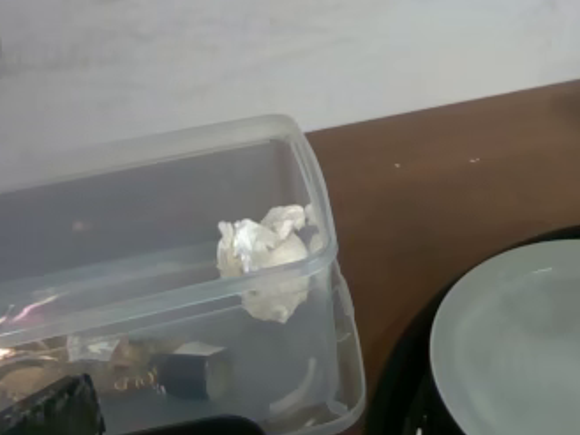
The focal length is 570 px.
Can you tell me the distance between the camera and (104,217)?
42.1cm

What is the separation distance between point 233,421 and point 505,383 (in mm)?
141

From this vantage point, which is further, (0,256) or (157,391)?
(0,256)

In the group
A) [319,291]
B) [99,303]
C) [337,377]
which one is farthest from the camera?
[99,303]

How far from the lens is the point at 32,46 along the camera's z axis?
21.95 inches

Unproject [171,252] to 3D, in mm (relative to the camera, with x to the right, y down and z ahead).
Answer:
(-84, 25, 440)

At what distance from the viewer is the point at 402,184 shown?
50.4 centimetres

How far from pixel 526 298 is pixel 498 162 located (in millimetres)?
206

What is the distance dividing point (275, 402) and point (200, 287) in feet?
0.282

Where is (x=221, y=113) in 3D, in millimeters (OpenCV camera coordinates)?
(-69, -108, 611)

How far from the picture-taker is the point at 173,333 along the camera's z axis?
248 mm

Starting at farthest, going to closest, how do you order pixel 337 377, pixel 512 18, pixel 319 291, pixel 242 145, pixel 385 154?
1. pixel 512 18
2. pixel 385 154
3. pixel 242 145
4. pixel 337 377
5. pixel 319 291

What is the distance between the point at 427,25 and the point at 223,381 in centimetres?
46.3

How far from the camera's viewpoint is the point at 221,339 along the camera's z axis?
0.831ft

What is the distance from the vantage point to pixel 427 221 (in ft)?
1.459

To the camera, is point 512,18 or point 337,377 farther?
point 512,18

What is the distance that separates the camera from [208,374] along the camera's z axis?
0.262 metres

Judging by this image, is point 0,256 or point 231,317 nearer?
point 231,317

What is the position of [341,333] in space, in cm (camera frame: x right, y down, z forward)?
(3.2, 7.0, 34.6)

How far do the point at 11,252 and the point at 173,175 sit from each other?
0.127 metres

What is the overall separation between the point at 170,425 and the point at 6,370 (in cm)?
6.8

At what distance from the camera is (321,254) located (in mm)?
244

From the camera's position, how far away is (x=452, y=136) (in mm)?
569
